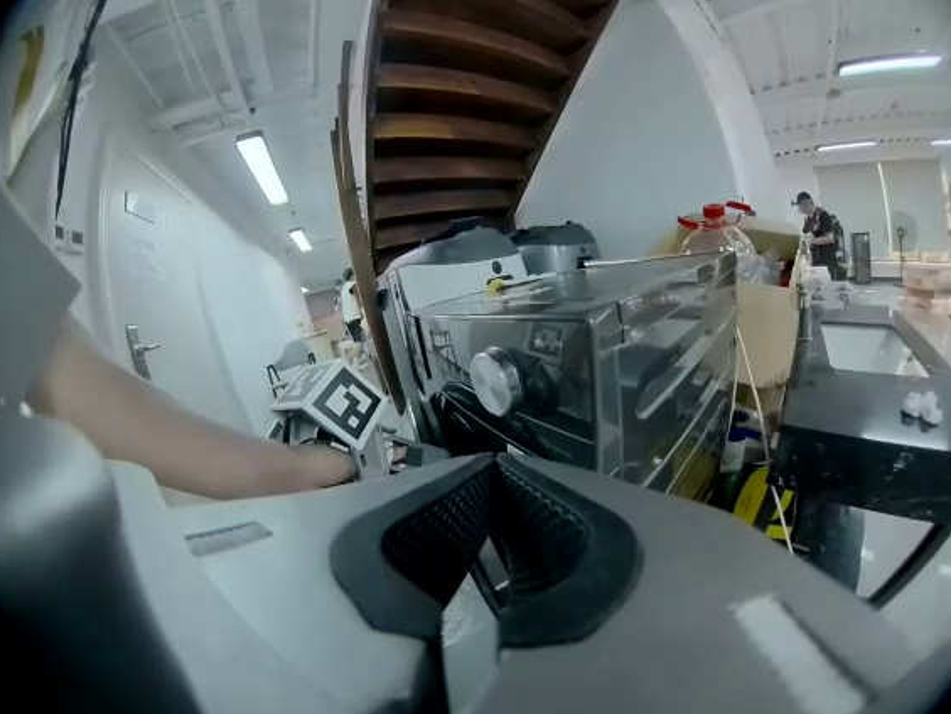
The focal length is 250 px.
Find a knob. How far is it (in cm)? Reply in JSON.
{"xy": [496, 380], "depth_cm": 21.4}
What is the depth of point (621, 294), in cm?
18.2
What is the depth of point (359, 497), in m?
0.065
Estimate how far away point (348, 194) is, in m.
1.574
